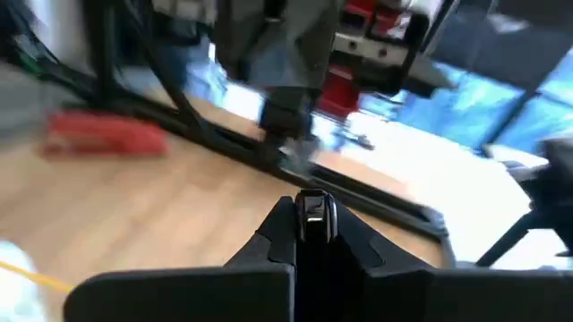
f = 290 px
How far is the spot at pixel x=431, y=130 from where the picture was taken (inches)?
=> 124.6in
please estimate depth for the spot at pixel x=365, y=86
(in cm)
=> 20.3cm
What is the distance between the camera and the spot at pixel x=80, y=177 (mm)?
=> 429mm
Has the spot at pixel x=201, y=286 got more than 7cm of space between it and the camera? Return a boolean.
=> false
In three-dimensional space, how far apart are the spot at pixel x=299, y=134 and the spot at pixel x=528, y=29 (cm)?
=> 302.0cm
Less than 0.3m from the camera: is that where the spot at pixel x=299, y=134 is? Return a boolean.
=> false
